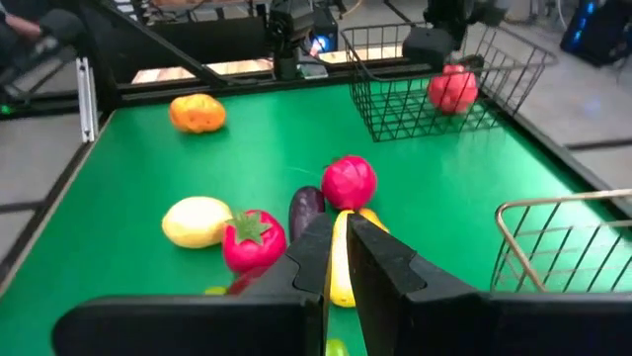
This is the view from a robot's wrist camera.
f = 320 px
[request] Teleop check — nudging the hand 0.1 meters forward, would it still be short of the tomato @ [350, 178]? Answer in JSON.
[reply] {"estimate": true}
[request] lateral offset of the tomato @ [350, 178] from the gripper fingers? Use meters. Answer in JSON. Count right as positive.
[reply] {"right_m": 0.029}
